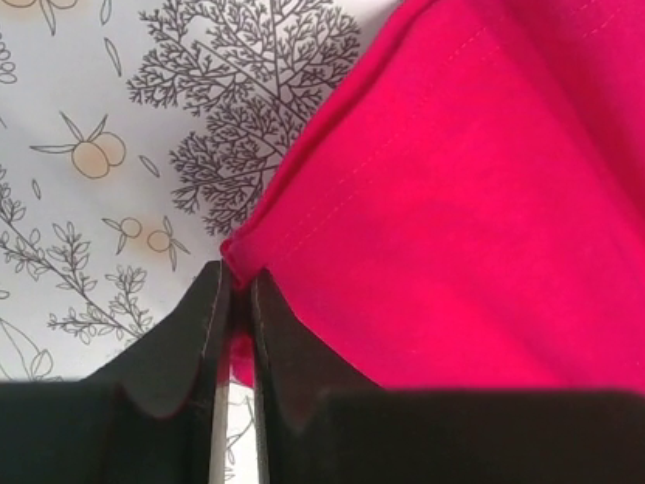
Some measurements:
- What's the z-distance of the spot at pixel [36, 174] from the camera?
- Roughly 157 mm.
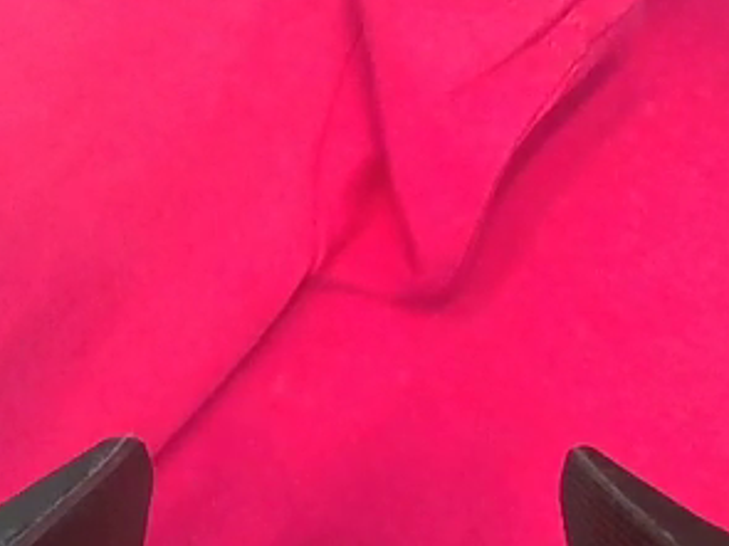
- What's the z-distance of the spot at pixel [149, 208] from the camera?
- Roughly 218 mm.
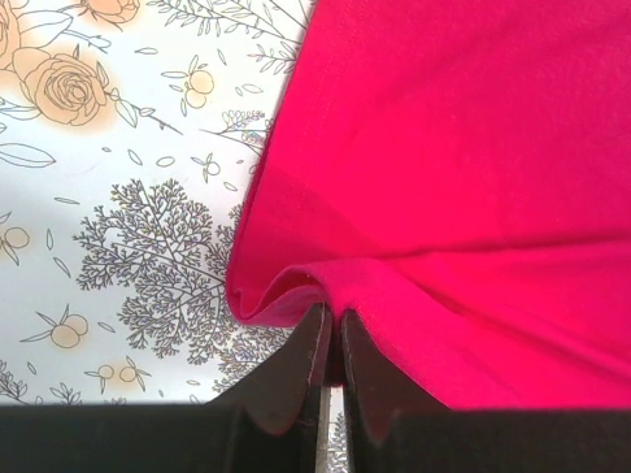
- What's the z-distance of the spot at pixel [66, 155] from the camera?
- Roughly 207 mm.
